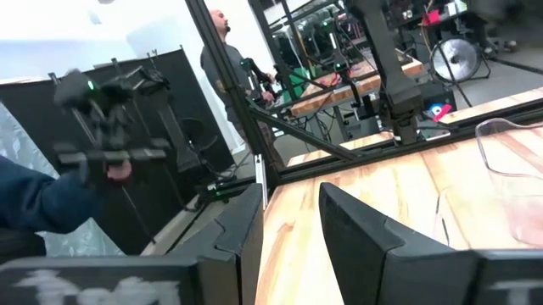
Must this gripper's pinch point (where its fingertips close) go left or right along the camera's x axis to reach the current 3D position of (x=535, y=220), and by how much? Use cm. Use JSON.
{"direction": "right", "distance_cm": 32.0}

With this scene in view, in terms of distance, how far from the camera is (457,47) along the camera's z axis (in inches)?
125.61

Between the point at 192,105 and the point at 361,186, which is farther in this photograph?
the point at 192,105

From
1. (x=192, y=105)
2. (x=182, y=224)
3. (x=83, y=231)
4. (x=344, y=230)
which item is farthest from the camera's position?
(x=192, y=105)

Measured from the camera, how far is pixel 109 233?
90.25 inches

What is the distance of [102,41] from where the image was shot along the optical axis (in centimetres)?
333.6

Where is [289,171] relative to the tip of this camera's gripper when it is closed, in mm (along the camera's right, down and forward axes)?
(47, 43, 695)

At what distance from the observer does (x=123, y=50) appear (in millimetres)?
3527

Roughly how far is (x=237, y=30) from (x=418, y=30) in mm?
2394

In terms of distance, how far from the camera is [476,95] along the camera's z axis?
2737 mm

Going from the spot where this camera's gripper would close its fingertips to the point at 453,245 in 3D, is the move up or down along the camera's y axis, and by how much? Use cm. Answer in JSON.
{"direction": "down", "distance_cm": 11.1}

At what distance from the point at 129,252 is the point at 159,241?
386mm

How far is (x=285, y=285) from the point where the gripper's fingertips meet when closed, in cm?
37.5

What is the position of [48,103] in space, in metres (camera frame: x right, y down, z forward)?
(-1.751, -0.369, 2.153)

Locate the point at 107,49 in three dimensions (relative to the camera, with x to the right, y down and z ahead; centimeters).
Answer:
(-200.8, -124.6, 336.3)

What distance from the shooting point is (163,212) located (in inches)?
115.60

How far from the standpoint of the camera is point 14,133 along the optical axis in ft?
5.917

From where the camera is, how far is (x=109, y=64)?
276.6cm

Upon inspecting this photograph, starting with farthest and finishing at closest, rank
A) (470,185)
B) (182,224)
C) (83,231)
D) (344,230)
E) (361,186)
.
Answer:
(182,224) > (83,231) > (361,186) > (470,185) > (344,230)

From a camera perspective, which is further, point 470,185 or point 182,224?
point 182,224

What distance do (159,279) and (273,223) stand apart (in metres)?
0.594

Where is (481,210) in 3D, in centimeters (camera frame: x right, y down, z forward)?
(31.6, 9.0, 40.6)

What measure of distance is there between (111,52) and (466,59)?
4262 millimetres

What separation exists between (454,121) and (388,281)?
0.734 meters

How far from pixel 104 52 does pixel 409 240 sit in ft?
13.243

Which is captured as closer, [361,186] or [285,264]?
[285,264]

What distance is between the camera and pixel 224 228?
0.228 ft
